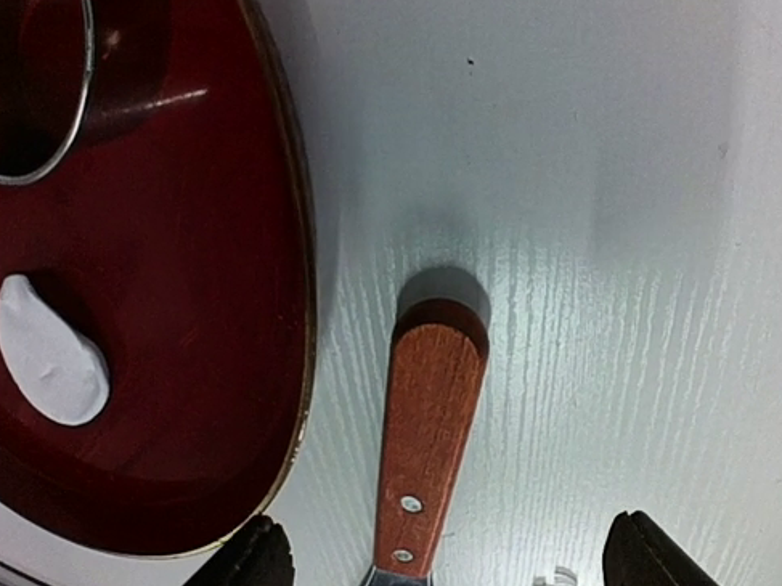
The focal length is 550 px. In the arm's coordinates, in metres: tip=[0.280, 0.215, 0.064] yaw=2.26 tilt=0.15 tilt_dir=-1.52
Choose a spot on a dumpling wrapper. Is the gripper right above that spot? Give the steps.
Dumpling wrapper: pixel (58, 370)
Where the gripper would land: (485, 386)
Offset right in the image ≈ -0.164 m
Offset up in the image ≈ -0.019 m (measured parallel to the ground, though from here the point appears above the landing spot)
Image right, in the arm's axes = (cos(yaw), sin(yaw)) = (cos(2.26), sin(2.26)) = (-0.636, 0.772)
Image up, in the arm's axes = (-sin(yaw), cos(yaw)) = (-0.772, -0.636)
Move = offset right × image right + offset up × image up = -0.164 × (-0.636, 0.772) + (-0.019) × (-0.772, -0.636) = (0.119, -0.115) m
Target = tip + move = (0.280, 0.215) + (0.119, -0.115) = (0.399, 0.100) m
Length of the move = √(0.119² + (-0.115)²) = 0.165 m
Lined up (within 0.02 m)? 0.165 ≥ 0.02, so no
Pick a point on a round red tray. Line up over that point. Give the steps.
Round red tray: pixel (166, 238)
Where the gripper would land: (485, 386)
Offset right in the image ≈ -0.098 m
Offset up in the image ≈ 0.034 m
Image right, in the arm's axes = (cos(yaw), sin(yaw)) = (cos(2.26), sin(2.26)) = (-0.636, 0.772)
Image up, in the arm's axes = (-sin(yaw), cos(yaw)) = (-0.772, -0.636)
Move = offset right × image right + offset up × image up = -0.098 × (-0.636, 0.772) + 0.034 × (-0.772, -0.636) = (0.036, -0.097) m
Target = tip + move = (0.280, 0.215) + (0.036, -0.097) = (0.316, 0.118) m
Length of the move = √(0.036² + (-0.097)²) = 0.103 m
Lined up already (within 0.02 m)? 0.103 ≥ 0.02, so no
